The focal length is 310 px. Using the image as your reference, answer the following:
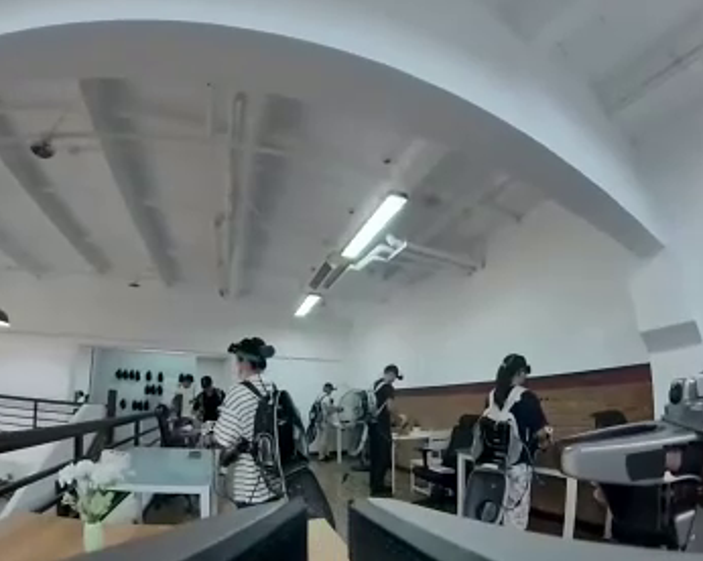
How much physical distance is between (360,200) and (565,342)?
259.3cm

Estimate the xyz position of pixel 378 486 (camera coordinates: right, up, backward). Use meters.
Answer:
(0.408, -2.672, -3.424)

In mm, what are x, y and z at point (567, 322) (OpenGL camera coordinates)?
(2032, -307, -2581)

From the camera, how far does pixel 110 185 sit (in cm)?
331.8

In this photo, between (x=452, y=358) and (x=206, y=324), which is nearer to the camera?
(x=452, y=358)

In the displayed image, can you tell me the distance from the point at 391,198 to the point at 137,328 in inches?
203.90

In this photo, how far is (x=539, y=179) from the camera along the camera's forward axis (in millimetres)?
1335

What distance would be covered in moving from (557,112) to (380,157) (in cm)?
180.8

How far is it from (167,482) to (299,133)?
2.902 metres

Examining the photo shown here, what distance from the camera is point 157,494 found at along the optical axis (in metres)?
2.496

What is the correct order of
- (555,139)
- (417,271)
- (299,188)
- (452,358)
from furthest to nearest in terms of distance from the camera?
(417,271), (452,358), (299,188), (555,139)

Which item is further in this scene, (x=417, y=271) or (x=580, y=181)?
(x=417, y=271)

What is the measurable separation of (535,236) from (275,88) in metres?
3.023

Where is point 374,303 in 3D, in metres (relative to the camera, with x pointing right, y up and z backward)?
(0.467, -0.454, -6.105)

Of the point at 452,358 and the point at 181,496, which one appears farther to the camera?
the point at 452,358

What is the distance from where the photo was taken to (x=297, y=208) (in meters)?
3.798

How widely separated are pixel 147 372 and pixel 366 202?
4.994 metres

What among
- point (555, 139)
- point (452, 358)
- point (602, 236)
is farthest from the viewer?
point (452, 358)

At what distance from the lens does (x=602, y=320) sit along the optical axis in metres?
2.281

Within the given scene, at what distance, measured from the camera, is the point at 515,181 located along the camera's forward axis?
2868mm

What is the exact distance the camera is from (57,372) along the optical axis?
415.3cm

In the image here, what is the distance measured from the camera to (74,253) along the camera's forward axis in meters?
4.467

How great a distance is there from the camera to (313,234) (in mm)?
4315
